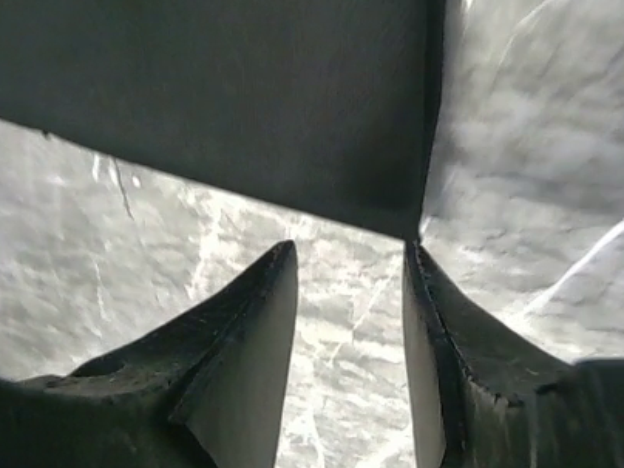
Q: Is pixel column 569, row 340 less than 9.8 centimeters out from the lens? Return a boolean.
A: False
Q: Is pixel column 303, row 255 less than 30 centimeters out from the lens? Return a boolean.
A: True
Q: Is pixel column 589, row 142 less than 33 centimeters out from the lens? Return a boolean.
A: True
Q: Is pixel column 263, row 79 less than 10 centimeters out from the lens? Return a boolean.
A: False
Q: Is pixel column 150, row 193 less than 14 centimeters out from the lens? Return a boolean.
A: False
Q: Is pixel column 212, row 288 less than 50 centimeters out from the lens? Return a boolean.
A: True
